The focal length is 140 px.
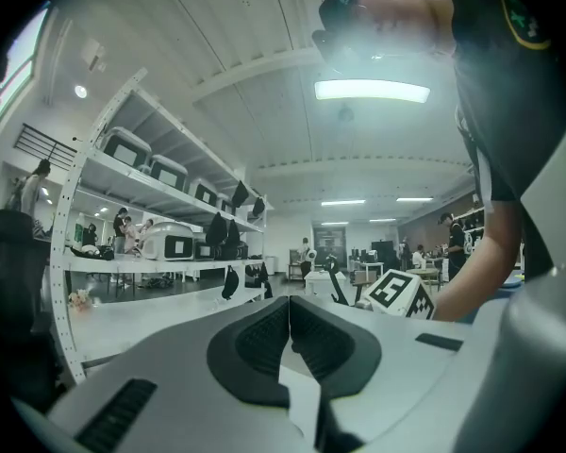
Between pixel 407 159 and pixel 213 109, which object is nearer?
pixel 213 109

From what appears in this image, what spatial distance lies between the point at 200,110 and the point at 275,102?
94.7 cm

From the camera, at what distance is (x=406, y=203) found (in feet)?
13.94

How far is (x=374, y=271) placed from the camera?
165.69 inches

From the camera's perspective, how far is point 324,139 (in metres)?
2.04

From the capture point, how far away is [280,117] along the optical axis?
5.492ft

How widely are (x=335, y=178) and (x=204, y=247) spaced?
3.10 m

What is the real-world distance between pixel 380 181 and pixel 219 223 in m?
3.74

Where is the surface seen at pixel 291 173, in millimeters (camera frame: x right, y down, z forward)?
(162, -1098, 2821)

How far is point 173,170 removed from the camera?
0.76 meters

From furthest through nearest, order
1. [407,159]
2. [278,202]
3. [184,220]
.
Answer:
[278,202] → [407,159] → [184,220]

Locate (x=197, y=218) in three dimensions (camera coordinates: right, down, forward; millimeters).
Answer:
(-834, -80, 1276)

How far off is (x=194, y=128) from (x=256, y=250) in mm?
4544

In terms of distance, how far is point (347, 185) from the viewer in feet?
11.23

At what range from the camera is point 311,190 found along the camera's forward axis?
12.555 ft

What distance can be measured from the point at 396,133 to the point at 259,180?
286.8 cm

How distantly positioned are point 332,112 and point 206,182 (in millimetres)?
1782

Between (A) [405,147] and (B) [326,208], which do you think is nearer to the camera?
(A) [405,147]

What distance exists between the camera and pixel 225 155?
2.10 meters

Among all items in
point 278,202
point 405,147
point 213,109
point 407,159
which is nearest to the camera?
point 213,109

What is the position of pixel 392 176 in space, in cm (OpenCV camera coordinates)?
(258.5, -120.6, 275.8)

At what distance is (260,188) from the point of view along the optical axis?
12.080ft
